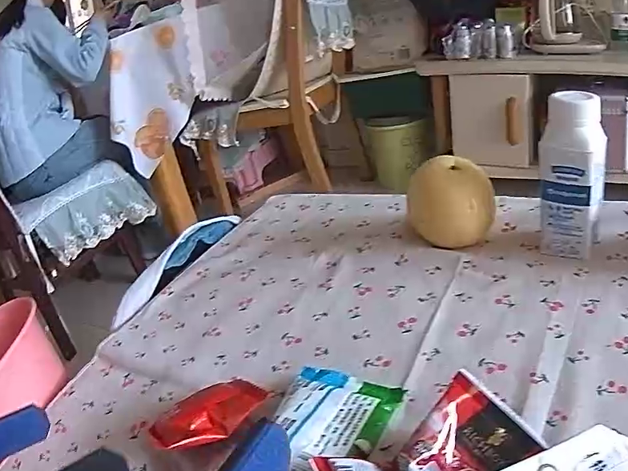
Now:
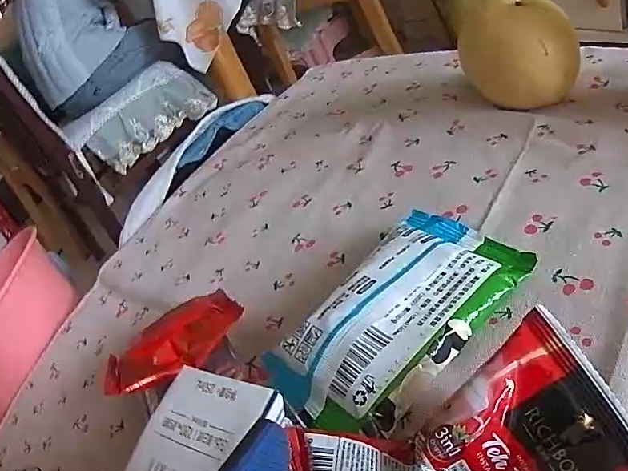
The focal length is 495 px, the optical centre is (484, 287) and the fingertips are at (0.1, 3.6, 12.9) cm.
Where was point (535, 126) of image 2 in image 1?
[461, 262]
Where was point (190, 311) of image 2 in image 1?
[220, 392]
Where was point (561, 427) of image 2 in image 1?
[487, 436]
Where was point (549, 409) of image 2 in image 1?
[478, 428]
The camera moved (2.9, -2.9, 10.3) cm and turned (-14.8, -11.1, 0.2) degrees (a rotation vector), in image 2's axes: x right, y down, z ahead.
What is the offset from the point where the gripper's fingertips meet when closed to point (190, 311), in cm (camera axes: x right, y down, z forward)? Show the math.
Match in image 1: (220, 392)
Lens distortion: noticeable, but triangulation still works here
With the camera's turn undone = (220, 392) rotated by (14.8, 11.1, -0.2) degrees = (337, 260)
Disparity in x = 337 - 190 = 147 px
Pixels from centre = 337 - 484 = -147 px
Depth = (focal length * move right - pixels from centre * move ahead) / disparity = (495 * 2.9 - (-147) * 10.3) / 147 = (1435.5 - (-1514.1)) / 147 = 2949.6 / 147 = 20.1 cm
Right of the camera: about -13.7 cm
Down from the camera: about 1.1 cm
Offset = (right, down, depth) - fingertips = (-13.7, 1.1, 20.1) - (0.1, 3.6, 12.9) = (-13.8, -2.5, 7.2) cm
Between the fingers? no
